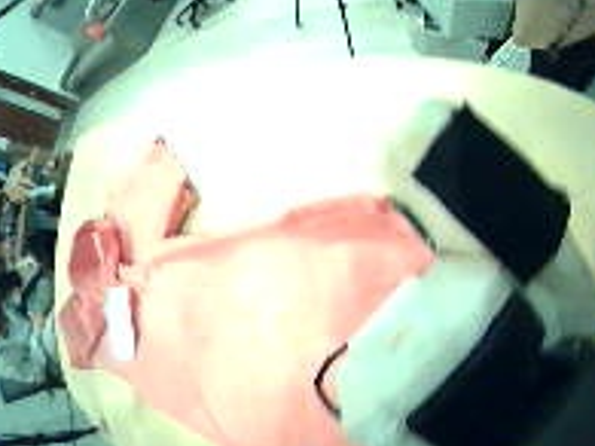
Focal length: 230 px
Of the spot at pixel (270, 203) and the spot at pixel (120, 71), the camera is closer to the spot at pixel (270, 203).
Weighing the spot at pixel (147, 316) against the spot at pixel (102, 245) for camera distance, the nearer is the spot at pixel (147, 316).
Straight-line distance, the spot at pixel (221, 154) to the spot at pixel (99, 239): 225 mm.
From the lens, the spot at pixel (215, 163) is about 243 mm away.
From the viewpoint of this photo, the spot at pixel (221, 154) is 241 mm away.
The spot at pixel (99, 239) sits 264 mm from the camera.
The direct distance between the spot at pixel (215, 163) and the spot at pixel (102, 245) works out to 210 mm.
